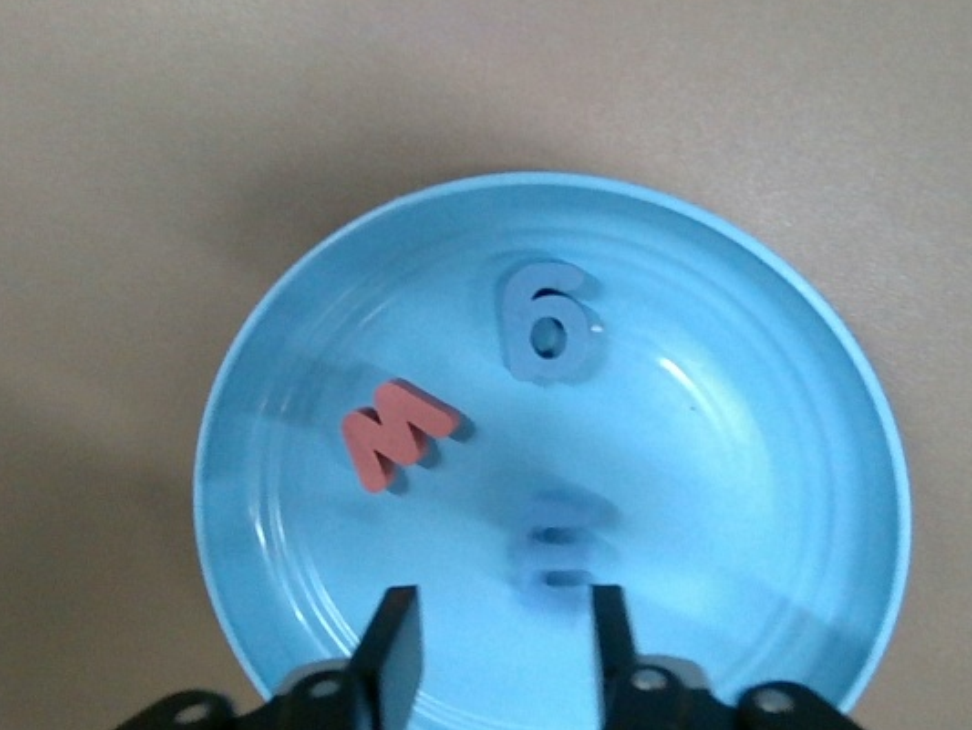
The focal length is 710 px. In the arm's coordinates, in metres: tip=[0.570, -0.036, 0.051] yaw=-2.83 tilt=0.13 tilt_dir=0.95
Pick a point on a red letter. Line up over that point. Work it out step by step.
Red letter: at (403, 435)
Going straight down, the gripper lands at: (531, 527)
Error right in the image ~ -0.036 m
Error up in the image ~ 0.029 m
Image right, in the arm's axes = (cos(yaw), sin(yaw)) = (cos(-2.83), sin(-2.83)) = (-0.952, -0.307)
Image up, in the arm's axes = (-sin(yaw), cos(yaw)) = (0.307, -0.952)
Move = error right * image right + error up * image up = -0.036 * (-0.952, -0.307) + 0.029 * (0.307, -0.952) = (0.043, -0.017) m
New position = tip + move = (0.570, -0.036) + (0.043, -0.017) = (0.613, -0.053) m
Length of the move = sqrt(0.043**2 + (-0.017)**2) = 0.046 m
Lined up before moving (within 0.02 m)? 0.046 >= 0.02, so no
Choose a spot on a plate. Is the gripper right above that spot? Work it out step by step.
Plate: at (766, 471)
Going straight down, the gripper lands at: (531, 527)
Error right in the image ~ 0.069 m
Error up in the image ~ 0.019 m
Image right, in the arm's axes = (cos(yaw), sin(yaw)) = (cos(-2.83), sin(-2.83)) = (-0.952, -0.307)
Image up, in the arm's axes = (-sin(yaw), cos(yaw)) = (0.307, -0.952)
Move = error right * image right + error up * image up = 0.069 * (-0.952, -0.307) + 0.019 * (0.307, -0.952) = (-0.060, -0.039) m
New position = tip + move = (0.570, -0.036) + (-0.060, -0.039) = (0.510, -0.075) m
Length of the move = sqrt((-0.060)**2 + (-0.039)**2) = 0.072 m
Lined up (within 0.02 m)? 0.072 >= 0.02, so no
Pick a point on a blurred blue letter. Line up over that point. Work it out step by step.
Blurred blue letter: at (564, 544)
Going straight down, the gripper lands at: (531, 527)
Error right in the image ~ 0.010 m
Error up in the image ~ -0.005 m
Image right, in the arm's axes = (cos(yaw), sin(yaw)) = (cos(-2.83), sin(-2.83)) = (-0.952, -0.307)
Image up, in the arm's axes = (-sin(yaw), cos(yaw)) = (0.307, -0.952)
Move = error right * image right + error up * image up = 0.010 * (-0.952, -0.307) + (-0.005) * (0.307, -0.952) = (-0.011, 0.002) m
New position = tip + move = (0.570, -0.036) + (-0.011, 0.002) = (0.559, -0.034) m
Length of the move = sqrt((-0.011)**2 + 0.002**2) = 0.011 m
Lined up before moving (within 0.02 m)? 0.011 < 0.02, so yes
